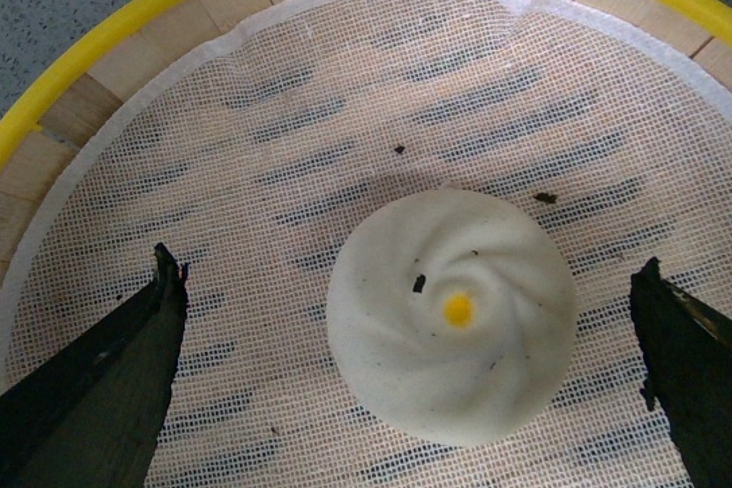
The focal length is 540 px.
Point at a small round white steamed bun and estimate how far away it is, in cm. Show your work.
Location: (452, 297)
Opposite edges: (420, 438), (481, 194)
Size in pixels = √((481 − 420)² + (438 − 194)²) = 252 px
True size ≈ 5.4 cm
Depth = focal length × true size / size in pixels = 540 × 5.4 / 252 = 11.6 cm
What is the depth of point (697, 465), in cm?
8.3
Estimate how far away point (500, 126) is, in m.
0.154
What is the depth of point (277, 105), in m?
0.160
